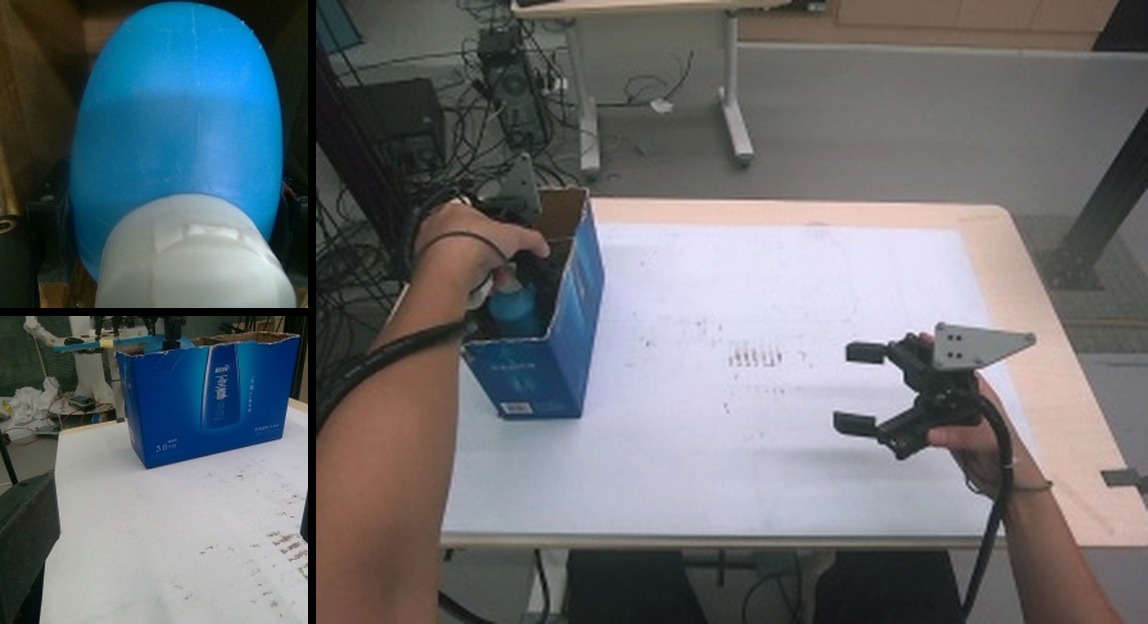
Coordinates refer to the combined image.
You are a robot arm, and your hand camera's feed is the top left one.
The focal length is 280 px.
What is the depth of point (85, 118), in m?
0.071
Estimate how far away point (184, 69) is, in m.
0.065
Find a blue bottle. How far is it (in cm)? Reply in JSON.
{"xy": [178, 121], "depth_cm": 6.5}
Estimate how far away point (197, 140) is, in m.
0.065
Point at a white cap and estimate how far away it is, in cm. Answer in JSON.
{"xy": [194, 256], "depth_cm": 5.1}
